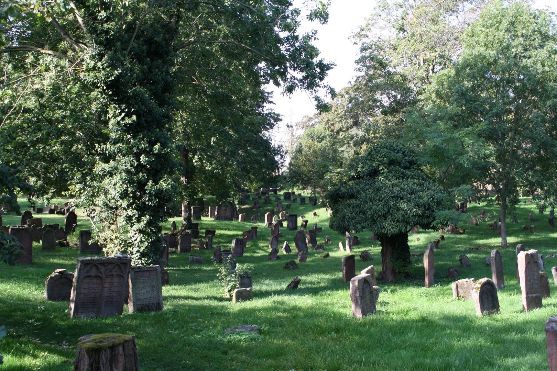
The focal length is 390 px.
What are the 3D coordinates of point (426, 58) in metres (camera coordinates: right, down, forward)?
(10.50, -8.97, 27.73)

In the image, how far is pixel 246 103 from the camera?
62.7ft

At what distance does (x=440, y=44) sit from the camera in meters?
27.6

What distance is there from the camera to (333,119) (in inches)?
1220

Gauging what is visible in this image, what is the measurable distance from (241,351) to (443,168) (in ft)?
53.4

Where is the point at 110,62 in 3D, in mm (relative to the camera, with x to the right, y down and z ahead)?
(-4936, -3630, 11539)

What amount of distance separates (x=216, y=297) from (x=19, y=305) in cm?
480

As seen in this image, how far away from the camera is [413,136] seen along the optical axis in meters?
17.9

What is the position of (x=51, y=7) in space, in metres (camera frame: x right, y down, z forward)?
(-4.54, -3.57, 7.83)

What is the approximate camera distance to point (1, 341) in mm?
5445

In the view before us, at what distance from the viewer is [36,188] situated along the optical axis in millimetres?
13641

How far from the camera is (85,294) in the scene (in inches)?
313

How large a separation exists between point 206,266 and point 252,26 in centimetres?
992

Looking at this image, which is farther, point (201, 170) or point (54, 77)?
point (201, 170)

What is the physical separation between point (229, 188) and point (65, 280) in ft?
47.8

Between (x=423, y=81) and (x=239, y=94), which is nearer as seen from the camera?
(x=239, y=94)

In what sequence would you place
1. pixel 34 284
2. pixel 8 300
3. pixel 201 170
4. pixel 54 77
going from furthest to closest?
1. pixel 201 170
2. pixel 54 77
3. pixel 34 284
4. pixel 8 300

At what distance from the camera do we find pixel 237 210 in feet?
116

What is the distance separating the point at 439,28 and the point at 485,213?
1415 cm

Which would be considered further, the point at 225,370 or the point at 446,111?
the point at 446,111

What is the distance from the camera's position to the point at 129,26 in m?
12.5

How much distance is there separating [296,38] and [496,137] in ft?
41.7

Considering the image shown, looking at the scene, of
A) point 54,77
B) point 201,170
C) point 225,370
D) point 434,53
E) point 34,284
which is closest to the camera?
point 225,370
